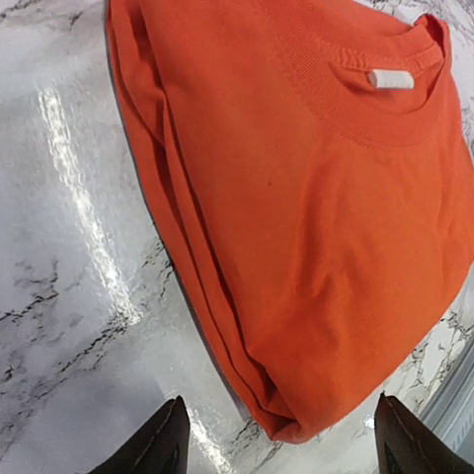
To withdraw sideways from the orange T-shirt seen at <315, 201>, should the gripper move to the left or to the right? Left.
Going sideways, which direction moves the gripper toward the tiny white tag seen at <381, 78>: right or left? Right.
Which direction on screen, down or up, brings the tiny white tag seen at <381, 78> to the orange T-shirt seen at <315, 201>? Down.
